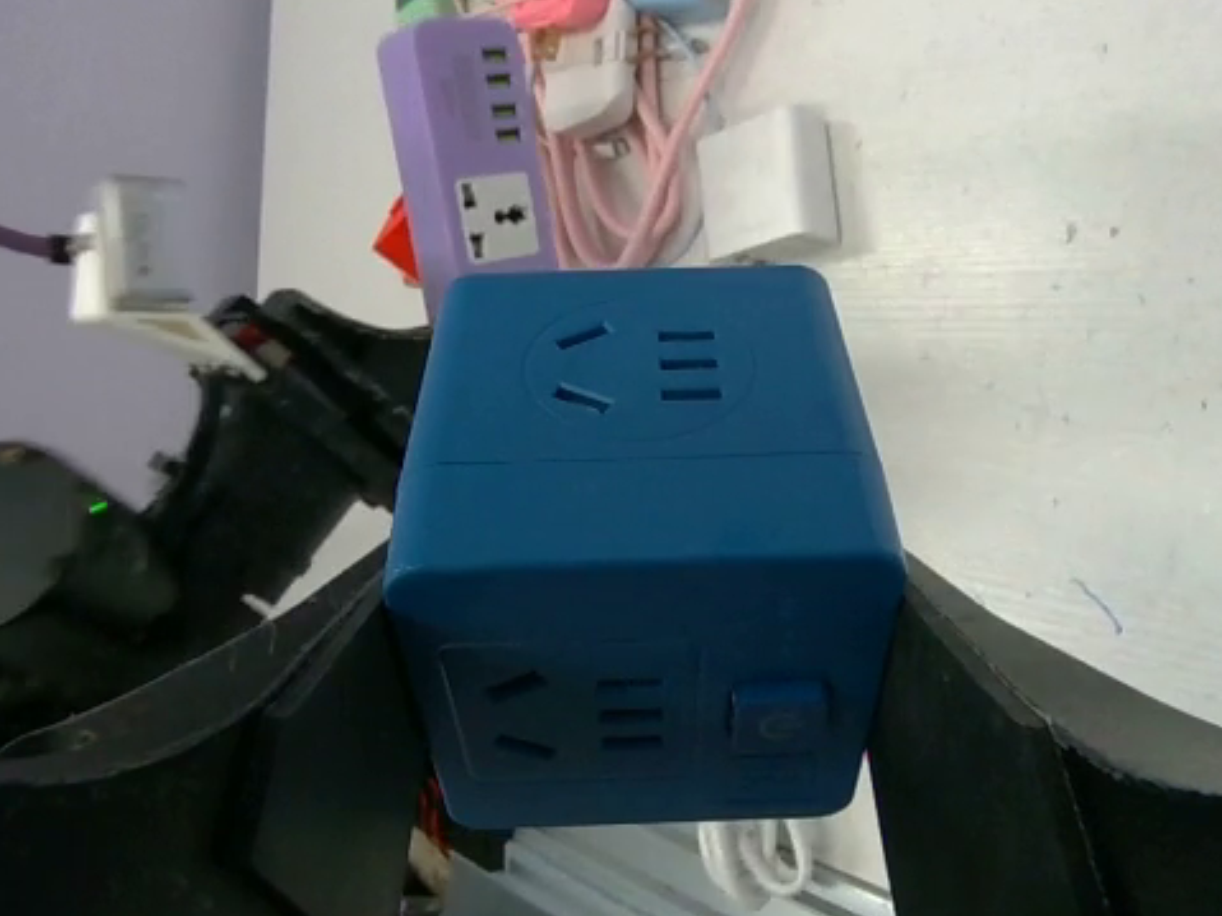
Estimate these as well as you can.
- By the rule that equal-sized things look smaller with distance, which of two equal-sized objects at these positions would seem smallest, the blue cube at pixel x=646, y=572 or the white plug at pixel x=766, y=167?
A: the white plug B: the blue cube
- A
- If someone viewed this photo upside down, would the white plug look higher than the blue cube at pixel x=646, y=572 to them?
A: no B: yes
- A
